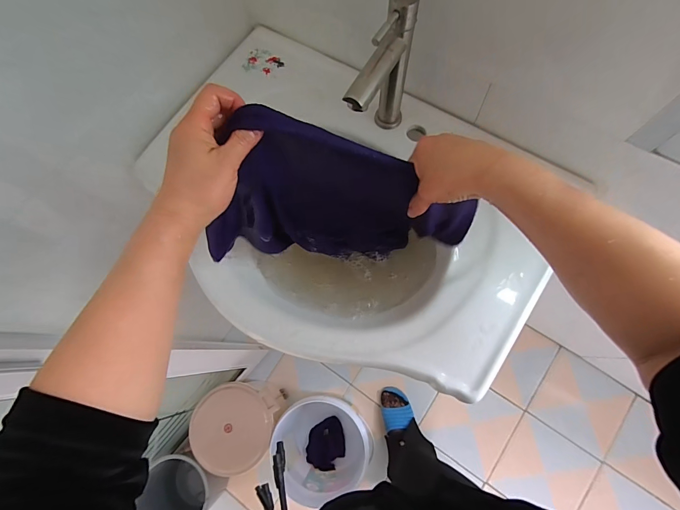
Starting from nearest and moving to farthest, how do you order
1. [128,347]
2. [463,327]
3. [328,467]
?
[128,347] → [463,327] → [328,467]

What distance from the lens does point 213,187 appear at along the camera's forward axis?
272 millimetres

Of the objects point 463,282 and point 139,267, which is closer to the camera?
point 139,267

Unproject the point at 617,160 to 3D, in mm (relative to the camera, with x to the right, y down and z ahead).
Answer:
(329, -112, 405)

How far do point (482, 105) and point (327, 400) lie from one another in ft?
2.543

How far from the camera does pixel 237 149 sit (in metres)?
0.282

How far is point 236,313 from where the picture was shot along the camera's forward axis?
0.464m

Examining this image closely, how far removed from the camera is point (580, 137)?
0.412 m

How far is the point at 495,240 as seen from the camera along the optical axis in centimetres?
45.0

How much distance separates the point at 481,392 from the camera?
1.314ft

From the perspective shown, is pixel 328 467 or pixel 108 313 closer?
pixel 108 313

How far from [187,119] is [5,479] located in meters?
0.252

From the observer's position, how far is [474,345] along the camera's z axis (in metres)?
0.417

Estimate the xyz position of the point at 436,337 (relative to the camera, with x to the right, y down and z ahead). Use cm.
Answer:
(12.1, 10.3, 42.7)

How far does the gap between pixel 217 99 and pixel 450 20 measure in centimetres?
30.4

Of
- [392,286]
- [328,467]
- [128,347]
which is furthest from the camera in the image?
[328,467]

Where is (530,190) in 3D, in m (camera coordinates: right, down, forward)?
(0.148, -0.050, 0.265)

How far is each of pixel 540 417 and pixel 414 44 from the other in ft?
3.635

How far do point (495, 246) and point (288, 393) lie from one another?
0.938 metres

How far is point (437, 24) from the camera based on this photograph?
419mm

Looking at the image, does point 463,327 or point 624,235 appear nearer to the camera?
point 624,235

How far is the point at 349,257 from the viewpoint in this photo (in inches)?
20.21

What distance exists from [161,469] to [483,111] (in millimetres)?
1302
